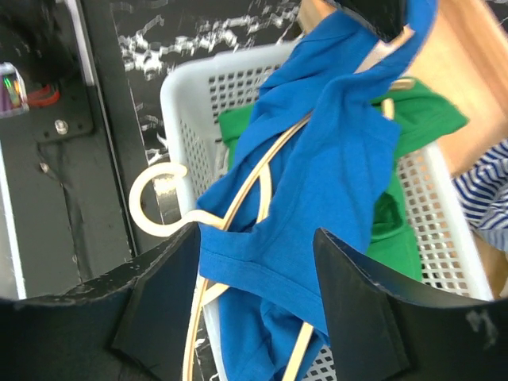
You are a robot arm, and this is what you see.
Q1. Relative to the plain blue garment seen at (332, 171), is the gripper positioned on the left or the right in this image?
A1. left

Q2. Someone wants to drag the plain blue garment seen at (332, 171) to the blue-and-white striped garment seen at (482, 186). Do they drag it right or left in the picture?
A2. right

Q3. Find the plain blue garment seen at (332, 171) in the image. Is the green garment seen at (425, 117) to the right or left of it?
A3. right

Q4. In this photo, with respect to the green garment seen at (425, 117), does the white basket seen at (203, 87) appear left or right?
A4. left

